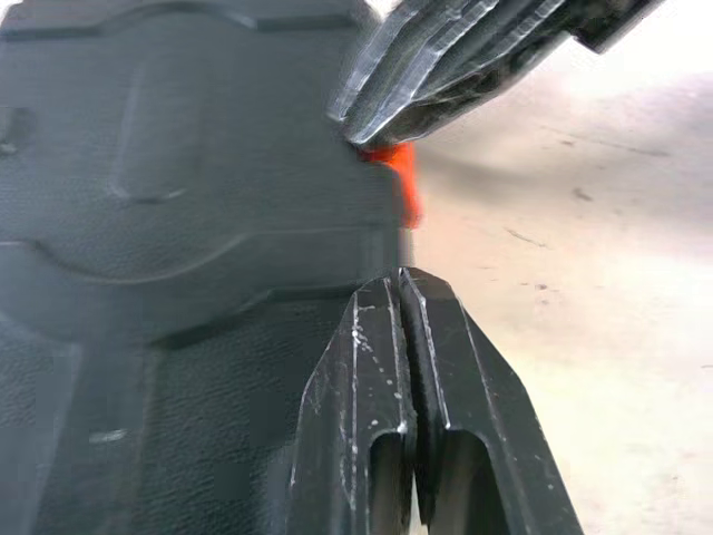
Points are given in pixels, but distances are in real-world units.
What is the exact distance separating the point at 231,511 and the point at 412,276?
0.186 feet

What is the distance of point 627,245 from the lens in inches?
6.29

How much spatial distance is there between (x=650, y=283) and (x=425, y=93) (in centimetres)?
11.1

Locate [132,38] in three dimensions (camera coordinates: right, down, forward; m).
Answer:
(-0.074, -0.075, 0.141)

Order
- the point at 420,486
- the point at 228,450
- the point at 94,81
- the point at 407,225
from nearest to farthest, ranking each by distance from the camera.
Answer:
1. the point at 420,486
2. the point at 228,450
3. the point at 407,225
4. the point at 94,81

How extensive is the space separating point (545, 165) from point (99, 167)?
15.5 cm

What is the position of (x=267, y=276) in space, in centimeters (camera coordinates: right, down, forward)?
(-2.0, 0.2, 10.0)

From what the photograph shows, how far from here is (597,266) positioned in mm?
156

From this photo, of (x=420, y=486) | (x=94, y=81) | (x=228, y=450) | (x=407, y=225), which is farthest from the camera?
(x=94, y=81)

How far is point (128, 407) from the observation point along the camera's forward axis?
7.8 cm

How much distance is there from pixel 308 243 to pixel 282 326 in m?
0.021

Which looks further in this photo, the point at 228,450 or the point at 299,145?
the point at 299,145

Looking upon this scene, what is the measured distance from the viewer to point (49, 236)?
0.100 meters

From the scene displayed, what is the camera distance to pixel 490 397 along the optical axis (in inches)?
2.39

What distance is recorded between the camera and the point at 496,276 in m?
0.153

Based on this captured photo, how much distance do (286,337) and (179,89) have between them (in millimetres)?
85

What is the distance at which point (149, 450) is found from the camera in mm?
77

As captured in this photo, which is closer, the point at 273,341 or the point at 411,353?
the point at 411,353

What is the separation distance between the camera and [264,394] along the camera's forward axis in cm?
9.0

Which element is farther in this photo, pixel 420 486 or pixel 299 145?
pixel 299 145

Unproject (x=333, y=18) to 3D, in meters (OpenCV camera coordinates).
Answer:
(-0.008, -0.081, 0.141)

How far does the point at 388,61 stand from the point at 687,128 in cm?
15.6

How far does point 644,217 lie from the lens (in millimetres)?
165
